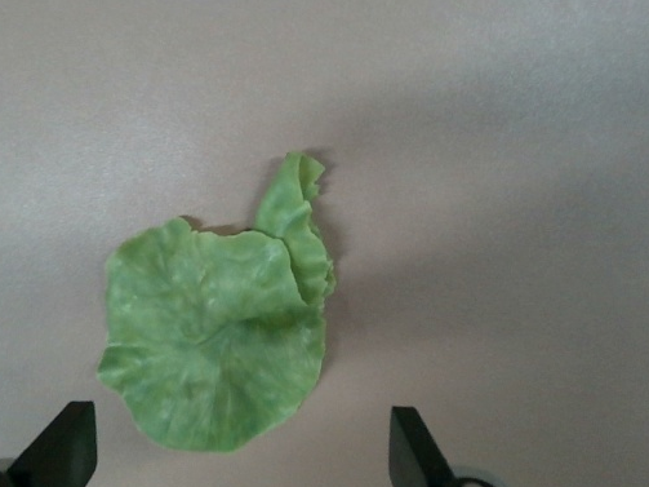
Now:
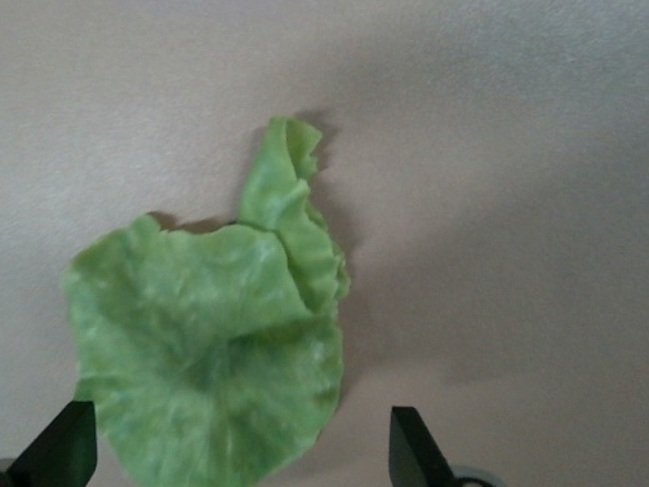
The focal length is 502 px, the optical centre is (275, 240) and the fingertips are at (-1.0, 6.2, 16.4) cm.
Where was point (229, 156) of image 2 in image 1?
[249, 178]
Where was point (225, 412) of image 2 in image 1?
[227, 380]
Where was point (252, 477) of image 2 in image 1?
[243, 437]
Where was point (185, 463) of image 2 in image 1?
[191, 419]
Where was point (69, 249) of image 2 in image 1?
[111, 239]
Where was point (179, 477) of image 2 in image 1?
[186, 431]
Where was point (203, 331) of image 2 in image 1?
[218, 312]
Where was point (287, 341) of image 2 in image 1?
[282, 326]
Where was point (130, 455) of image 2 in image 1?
[144, 413]
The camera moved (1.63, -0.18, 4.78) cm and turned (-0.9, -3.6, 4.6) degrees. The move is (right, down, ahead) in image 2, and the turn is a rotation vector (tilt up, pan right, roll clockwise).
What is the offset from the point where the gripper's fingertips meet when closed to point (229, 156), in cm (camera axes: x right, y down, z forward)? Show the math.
Match in image 1: (249, 178)
Lens distortion: small
With the camera's turn undone = (249, 178) rotated by (0.9, 3.6, -4.6) degrees = (275, 171)
Shift in x = 275 - 229 = 46 px
Pixels from centre = 275 - 275 = 0 px
Depth = (focal length * move right - pixels from centre * move ahead) / shift = (502 * 1.63 - 0 * 4.78) / 46 = (818.26 - 0) / 46 = 818.26 / 46 = 17.8 cm
Right of the camera = (x - centre x) * depth / focal length = (229 - 275) * 17.8 / 502 = -1.6 cm
Down from the camera = (y - centre y) * depth / focal length = (156 - 240) * 17.8 / 502 = -3.0 cm
Offset = (right, down, depth) - fingertips = (-1.6, -3.0, 17.8) - (-1.0, 6.2, 16.4) = (-0.6, -9.2, 1.4) cm
Would the fingertips close on that exact spot? no
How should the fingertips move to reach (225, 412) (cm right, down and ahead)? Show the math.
Match in image 1: (227, 380)
Lens distortion: small
With the camera's turn undone = (227, 380) rotated by (0.9, 3.6, -4.6) degrees = (270, 373)
Shift in x = 270 - 225 = 45 px
Pixels from centre = 270 - 275 = -5 px
Depth = (focal length * move right - pixels from centre * move ahead) / shift = (502 * 1.63 - (-5) * 4.78) / 45 = (818.26 - (-23.9)) / 45 = 842.16 / 45 = 18.7 cm
Right of the camera = (x - centre x) * depth / focal length = (225 - 275) * 18.7 / 502 = -1.9 cm
Down from the camera = (y - centre y) * depth / focal length = (412 - 240) * 18.7 / 502 = 6.4 cm
Offset = (right, down, depth) - fingertips = (-1.9, 6.4, 18.7) - (-1.0, 6.2, 16.4) = (-0.9, 0.2, 2.3) cm
Would the fingertips close on that exact spot? no
